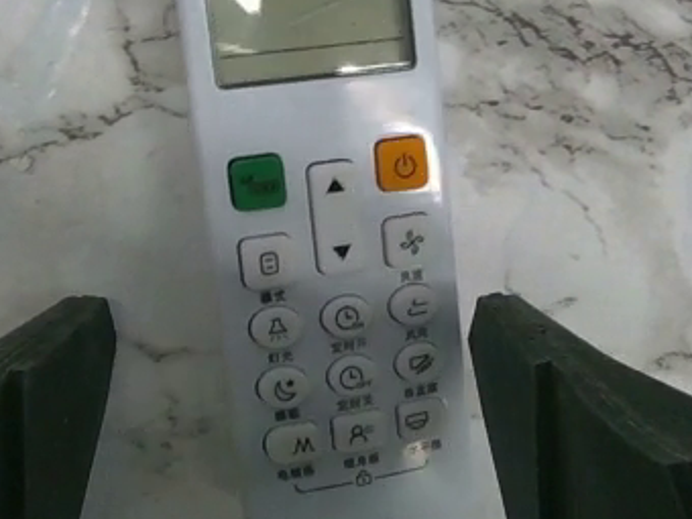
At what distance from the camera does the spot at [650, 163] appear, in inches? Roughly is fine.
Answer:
8
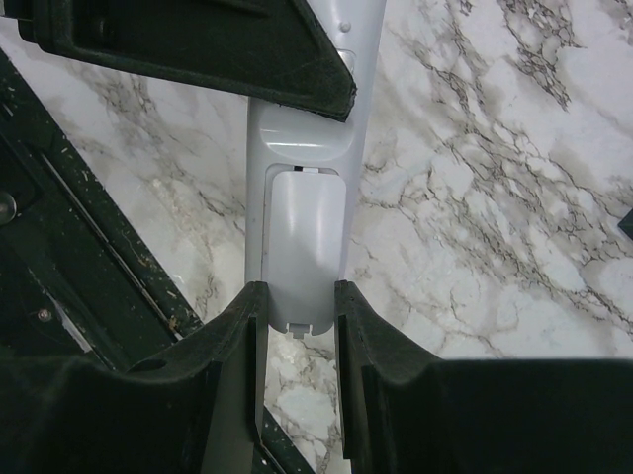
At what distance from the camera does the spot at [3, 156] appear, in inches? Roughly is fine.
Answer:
13
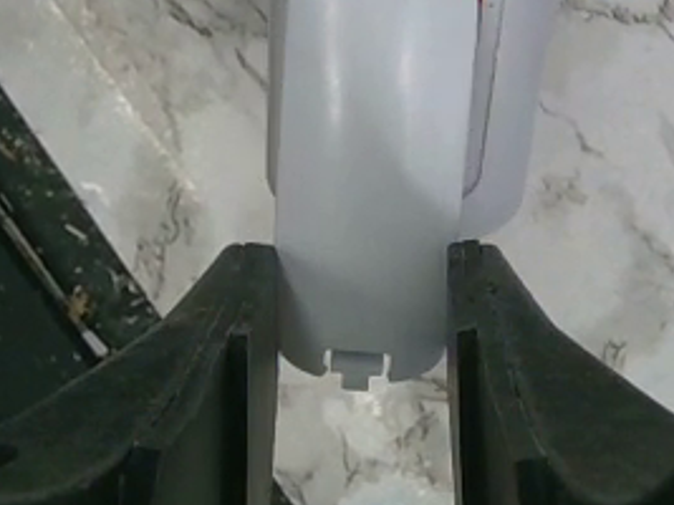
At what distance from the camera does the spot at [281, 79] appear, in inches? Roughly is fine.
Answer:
6
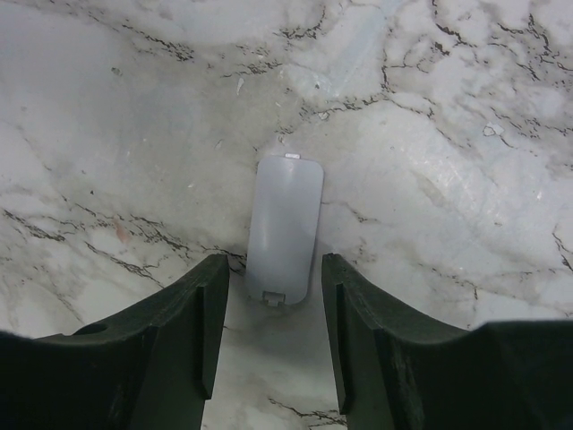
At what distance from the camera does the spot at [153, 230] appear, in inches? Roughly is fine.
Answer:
6
